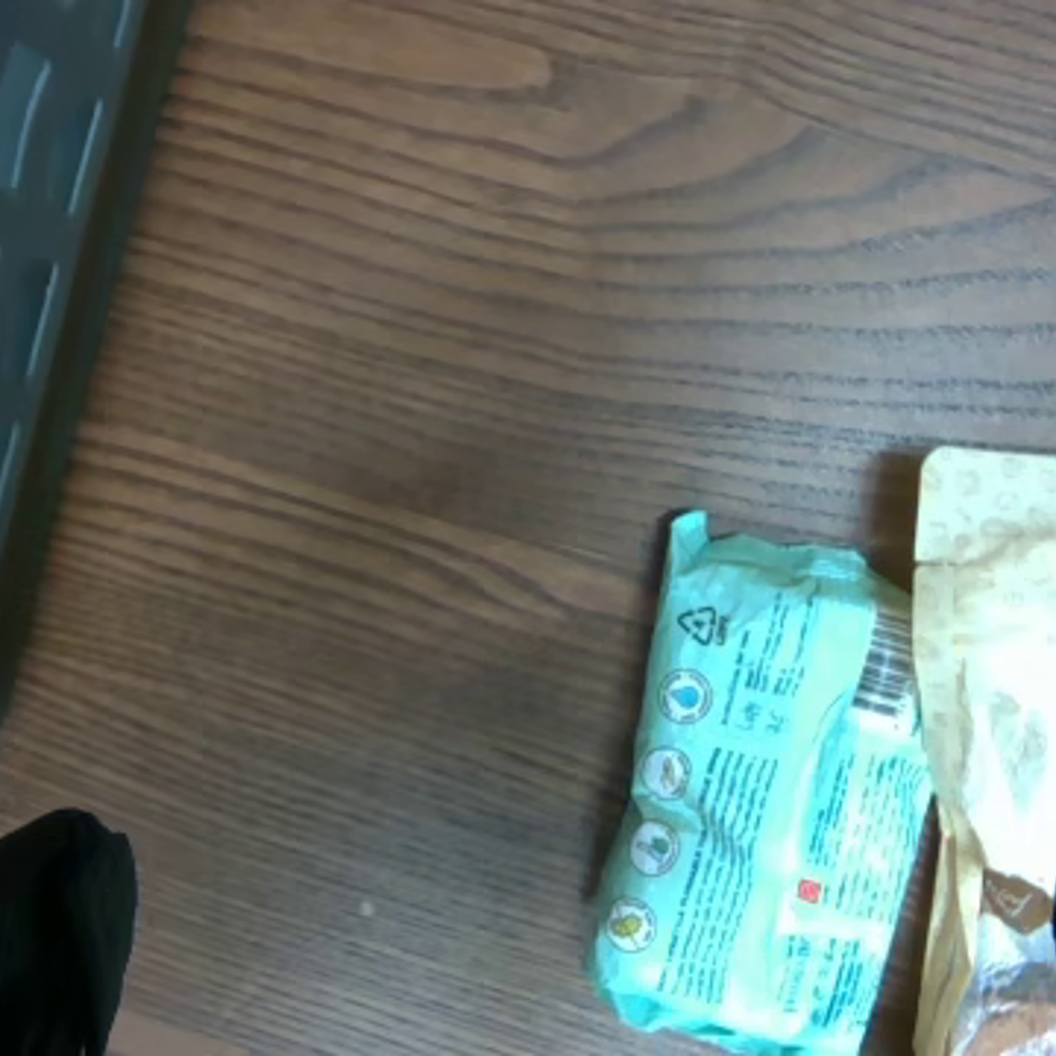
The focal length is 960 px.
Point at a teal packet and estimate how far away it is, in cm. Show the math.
Location: (764, 855)
Opposite edges: (637, 766), (919, 821)
Size in pixels = sqrt((919 - 637)**2 + (821 - 766)**2) = 287 px
True size ~ 6.9 cm
Distance from the camera = focal length * true size / size in pixels = 960 * 6.9 / 287 = 23.1 cm
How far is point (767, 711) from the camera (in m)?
0.225
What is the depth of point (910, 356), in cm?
24.2
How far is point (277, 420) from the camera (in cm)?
25.4
